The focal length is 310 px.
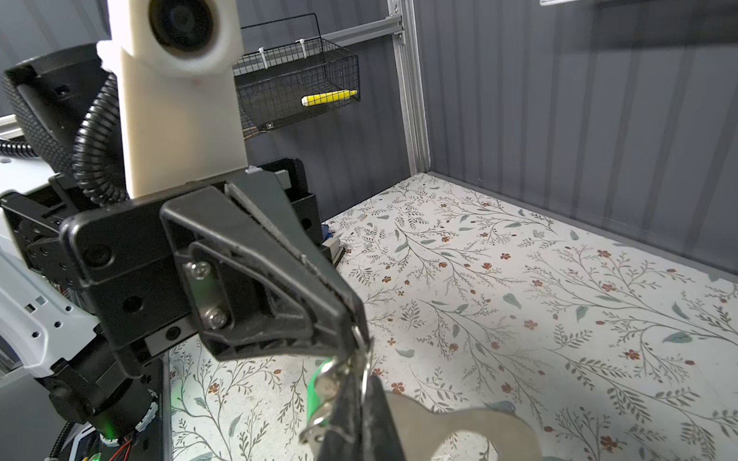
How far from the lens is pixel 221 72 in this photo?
11.9cm

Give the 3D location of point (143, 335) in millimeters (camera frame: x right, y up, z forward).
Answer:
(-91, -40, 127)

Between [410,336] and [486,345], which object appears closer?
[486,345]

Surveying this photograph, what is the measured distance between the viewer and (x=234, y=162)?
0.454ft

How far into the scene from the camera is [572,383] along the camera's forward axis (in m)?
0.373

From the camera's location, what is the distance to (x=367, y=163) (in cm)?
86.3

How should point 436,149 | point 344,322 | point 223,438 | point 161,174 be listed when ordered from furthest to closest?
point 436,149 → point 223,438 → point 161,174 → point 344,322

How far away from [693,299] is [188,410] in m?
0.696

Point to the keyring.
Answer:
(519,430)

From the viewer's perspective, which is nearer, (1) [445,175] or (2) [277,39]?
(2) [277,39]

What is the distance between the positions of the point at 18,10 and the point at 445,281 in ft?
2.591

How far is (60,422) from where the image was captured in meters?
0.474

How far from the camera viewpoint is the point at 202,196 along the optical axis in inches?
4.65

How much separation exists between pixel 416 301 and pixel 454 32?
555mm

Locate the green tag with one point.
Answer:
(316, 390)

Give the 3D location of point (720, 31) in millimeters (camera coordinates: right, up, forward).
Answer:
(419, 223, 373)

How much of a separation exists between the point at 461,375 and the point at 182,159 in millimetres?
397

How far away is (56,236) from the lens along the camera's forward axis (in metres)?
0.198

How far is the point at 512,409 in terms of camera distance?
366mm
